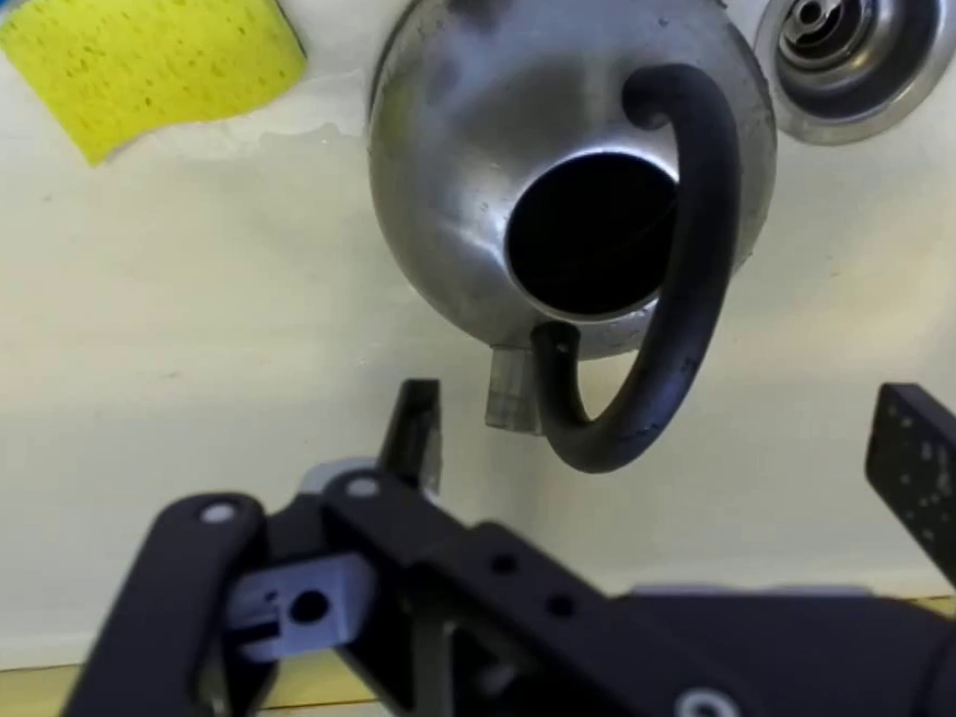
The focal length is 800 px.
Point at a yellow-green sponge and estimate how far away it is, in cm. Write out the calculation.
Location: (153, 49)
Endpoints: (36, 93), (277, 4)
Apparent size = √((277 - 36)² + (93 - 4)²) = 257 px
Physical size ≈ 12.1 cm
Depth = focal length × physical size / apparent size = 800 × 12.1 / 257 = 37.7 cm
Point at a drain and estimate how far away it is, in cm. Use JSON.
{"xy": [862, 33], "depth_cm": 43.1}
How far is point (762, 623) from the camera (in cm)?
9.1
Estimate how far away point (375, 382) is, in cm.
49.9
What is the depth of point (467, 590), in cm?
8.7
